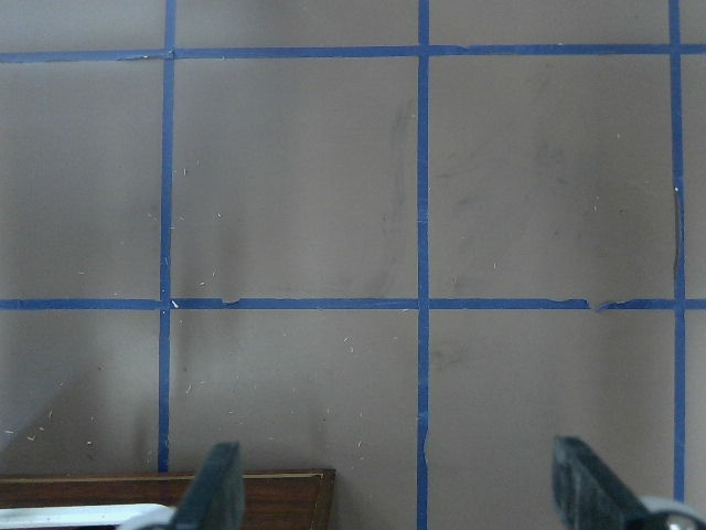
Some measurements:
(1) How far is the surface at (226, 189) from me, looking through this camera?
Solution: I'd estimate 48 cm.
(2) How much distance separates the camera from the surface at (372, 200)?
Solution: 48 cm or so.
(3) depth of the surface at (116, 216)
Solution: That's 48 cm.
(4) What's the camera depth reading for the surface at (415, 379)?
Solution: Its depth is about 48 cm.
